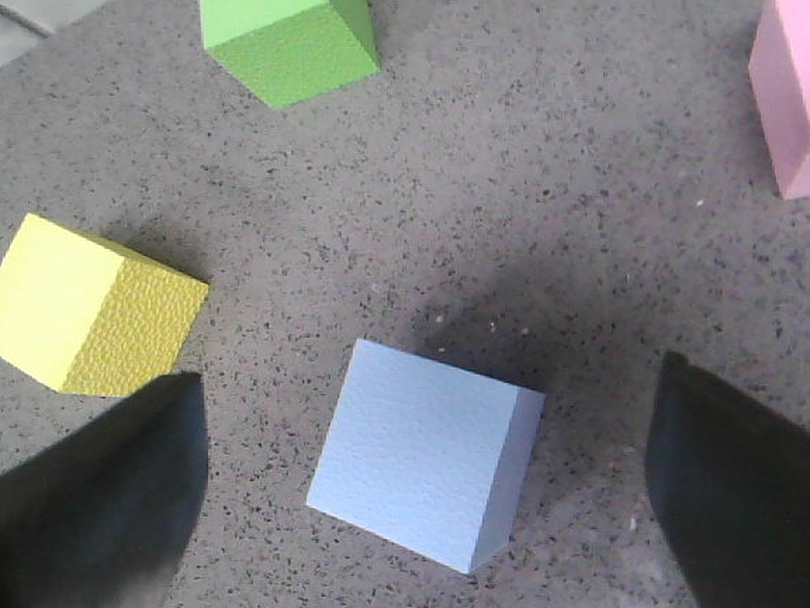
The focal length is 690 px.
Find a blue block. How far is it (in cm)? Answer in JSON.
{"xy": [423, 462], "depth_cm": 22.4}
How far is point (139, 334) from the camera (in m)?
0.307
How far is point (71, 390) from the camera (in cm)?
28.3
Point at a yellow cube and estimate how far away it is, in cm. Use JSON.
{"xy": [82, 313], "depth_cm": 28.3}
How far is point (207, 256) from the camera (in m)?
0.343
